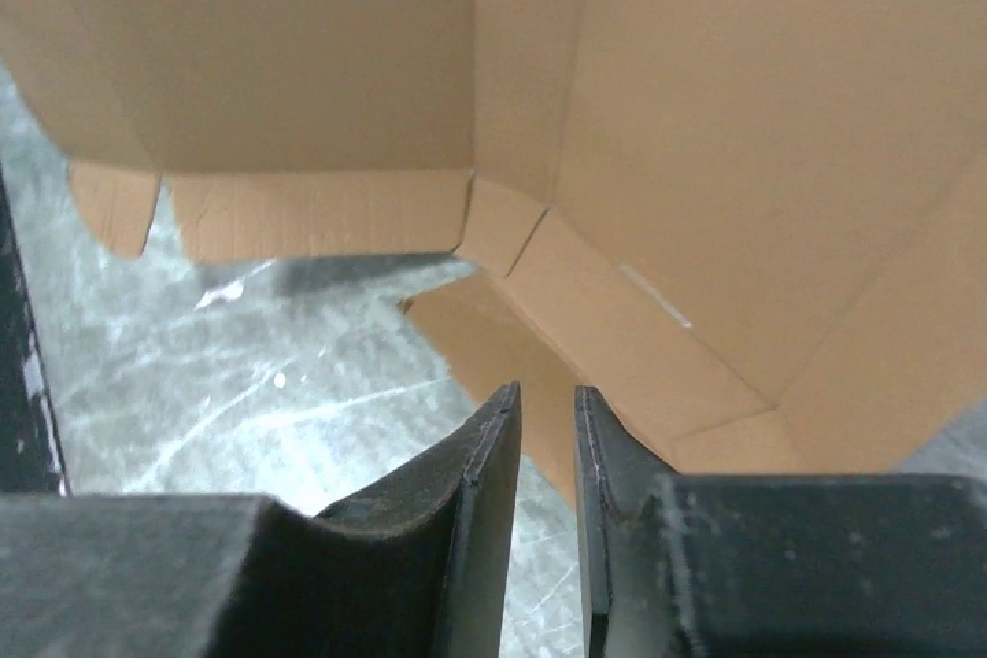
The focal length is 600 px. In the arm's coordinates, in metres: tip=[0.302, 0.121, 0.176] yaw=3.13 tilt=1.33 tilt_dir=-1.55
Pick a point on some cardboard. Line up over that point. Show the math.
Cardboard: at (787, 202)
Going straight down, the gripper lands at: (604, 508)
Gap right in the image ≈ 0.085 m
Gap up in the image ≈ 0.101 m
Image right, in the arm's axes = (cos(yaw), sin(yaw)) = (cos(3.13), sin(3.13)) = (-1.000, 0.012)
Image up, in the arm's axes = (-sin(yaw), cos(yaw)) = (-0.012, -1.000)
Move = gap right · image right + gap up · image up = 0.085 · (-1.000, 0.012) + 0.101 · (-0.012, -1.000) = (-0.086, -0.100) m
Goal = tip + move = (0.302, 0.121) + (-0.086, -0.100) = (0.216, 0.021) m
Distance to move = √((-0.086)² + (-0.100)²) = 0.132 m
Lined up already (within 0.02 m)? 0.132 ≥ 0.02, so no
